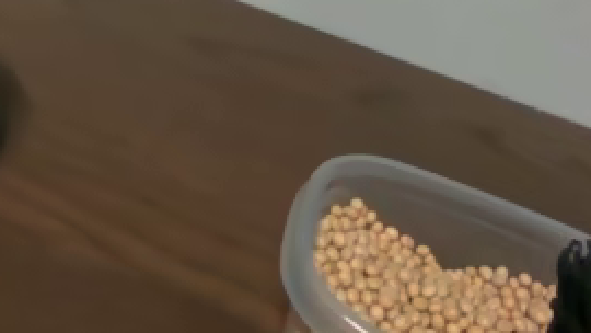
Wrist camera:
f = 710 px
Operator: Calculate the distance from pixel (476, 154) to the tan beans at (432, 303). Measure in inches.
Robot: 9.4 inches
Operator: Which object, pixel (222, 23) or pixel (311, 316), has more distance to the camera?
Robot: pixel (222, 23)
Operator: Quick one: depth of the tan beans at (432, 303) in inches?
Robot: 11.4 inches
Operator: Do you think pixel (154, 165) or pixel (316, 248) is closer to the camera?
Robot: pixel (316, 248)
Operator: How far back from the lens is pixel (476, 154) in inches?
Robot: 20.0 inches
